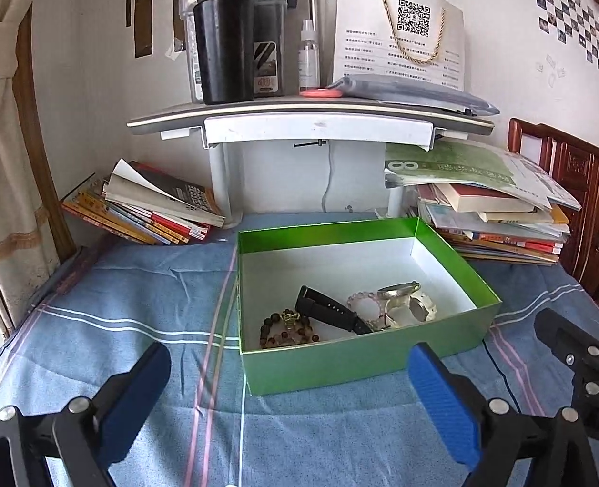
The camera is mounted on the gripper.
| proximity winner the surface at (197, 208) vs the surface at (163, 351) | The surface at (163, 351). |
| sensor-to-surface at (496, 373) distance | 10.0 inches. |
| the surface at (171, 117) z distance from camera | 11.1 inches. |
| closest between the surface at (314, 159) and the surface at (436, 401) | The surface at (436, 401). |
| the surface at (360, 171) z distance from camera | 23.9 inches. |
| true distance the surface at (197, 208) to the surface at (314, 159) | 10.1 inches. |
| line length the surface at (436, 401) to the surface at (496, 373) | 10.5 inches. |
